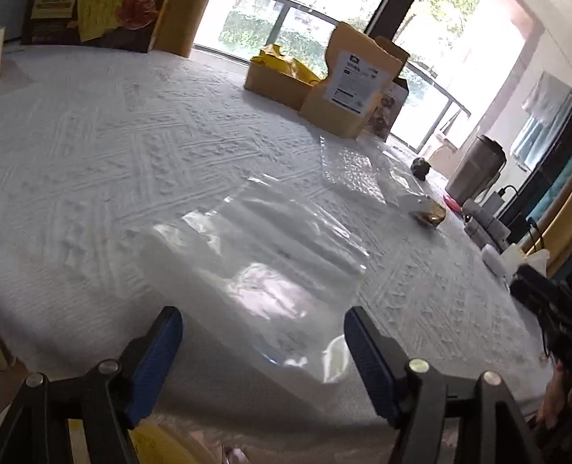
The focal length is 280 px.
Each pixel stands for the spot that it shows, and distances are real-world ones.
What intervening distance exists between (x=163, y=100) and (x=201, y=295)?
267mm

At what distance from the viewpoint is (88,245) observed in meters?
0.123

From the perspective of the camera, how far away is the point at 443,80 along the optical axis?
1865 mm

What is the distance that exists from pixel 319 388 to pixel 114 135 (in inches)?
9.85

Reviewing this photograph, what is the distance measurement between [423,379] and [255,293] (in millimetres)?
104

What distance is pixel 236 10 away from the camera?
5.474 feet

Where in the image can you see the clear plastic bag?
(266,246)

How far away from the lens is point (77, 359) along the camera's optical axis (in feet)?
0.276

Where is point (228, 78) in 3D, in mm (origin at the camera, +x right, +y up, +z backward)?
(-107, 301, -473)

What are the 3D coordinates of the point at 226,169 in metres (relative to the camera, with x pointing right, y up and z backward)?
(-0.051, 0.055, -0.233)

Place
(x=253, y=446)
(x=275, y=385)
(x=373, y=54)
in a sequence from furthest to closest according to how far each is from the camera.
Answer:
(x=373, y=54)
(x=275, y=385)
(x=253, y=446)

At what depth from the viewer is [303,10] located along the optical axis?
1628 millimetres

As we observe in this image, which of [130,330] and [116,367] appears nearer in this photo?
[116,367]

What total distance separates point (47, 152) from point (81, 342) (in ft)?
0.523

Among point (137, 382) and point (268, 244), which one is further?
point (268, 244)

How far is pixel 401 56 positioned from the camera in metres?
0.492

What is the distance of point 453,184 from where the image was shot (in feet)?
1.786

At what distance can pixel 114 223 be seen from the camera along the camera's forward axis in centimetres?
14.1
